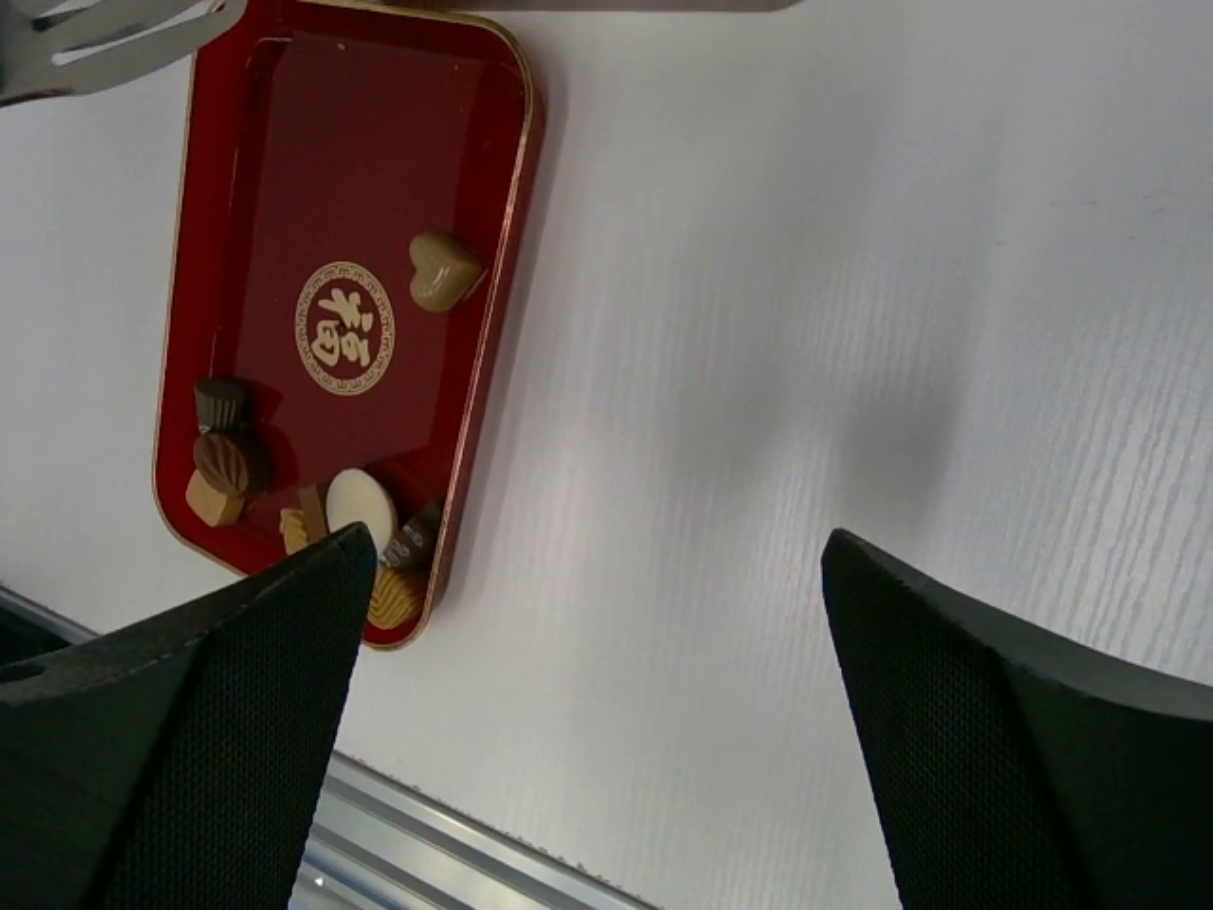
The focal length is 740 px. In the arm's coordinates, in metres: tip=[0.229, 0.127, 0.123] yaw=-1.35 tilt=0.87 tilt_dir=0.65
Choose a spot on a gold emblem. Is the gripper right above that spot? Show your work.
Gold emblem: pixel (343, 311)
Where the gripper would land: (745, 477)
Offset right in the image ≈ -0.172 m
Offset up in the image ≈ 0.058 m
Image right, in the arm's axes = (cos(yaw), sin(yaw)) = (cos(-1.35), sin(-1.35)) = (0.219, -0.976)
Image up, in the arm's axes = (-sin(yaw), cos(yaw)) = (0.976, 0.219)
Move = offset right * image right + offset up * image up = -0.172 * (0.219, -0.976) + 0.058 * (0.976, 0.219) = (0.019, 0.181) m
Target = tip + move = (0.229, 0.127) + (0.019, 0.181) = (0.248, 0.308) m
Length of the move = sqrt(0.019^2 + 0.181^2) = 0.182 m
Lined up (within 0.02 m)? 0.182 >= 0.02, so no
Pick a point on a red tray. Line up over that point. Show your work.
Red tray: pixel (355, 127)
Where the gripper would land: (745, 477)
Offset right in the image ≈ -0.162 m
Offset up in the image ≈ 0.131 m
Image right, in the arm's axes = (cos(yaw), sin(yaw)) = (cos(-1.35), sin(-1.35)) = (0.219, -0.976)
Image up, in the arm's axes = (-sin(yaw), cos(yaw)) = (0.976, 0.219)
Move = offset right * image right + offset up * image up = -0.162 * (0.219, -0.976) + 0.131 * (0.976, 0.219) = (0.092, 0.187) m
Target = tip + move = (0.229, 0.127) + (0.092, 0.187) = (0.321, 0.314) m
Length of the move = sqrt(0.092^2 + 0.187^2) = 0.208 m
Lined up to begin with (within 0.02 m)? 0.208 >= 0.02, so no
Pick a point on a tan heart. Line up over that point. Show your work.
Tan heart: pixel (448, 270)
Where the gripper would land: (745, 477)
Offset right in the image ≈ -0.111 m
Offset up in the image ≈ 0.071 m
Image right, in the arm's axes = (cos(yaw), sin(yaw)) = (cos(-1.35), sin(-1.35)) = (0.219, -0.976)
Image up, in the arm's axes = (-sin(yaw), cos(yaw)) = (0.976, 0.219)
Move = offset right * image right + offset up * image up = -0.111 * (0.219, -0.976) + 0.071 * (0.976, 0.219) = (0.045, 0.124) m
Target = tip + move = (0.229, 0.127) + (0.045, 0.124) = (0.274, 0.251) m
Length of the move = sqrt(0.045^2 + 0.124^2) = 0.132 m
Lined up to begin with (within 0.02 m)? 0.132 >= 0.02, so no
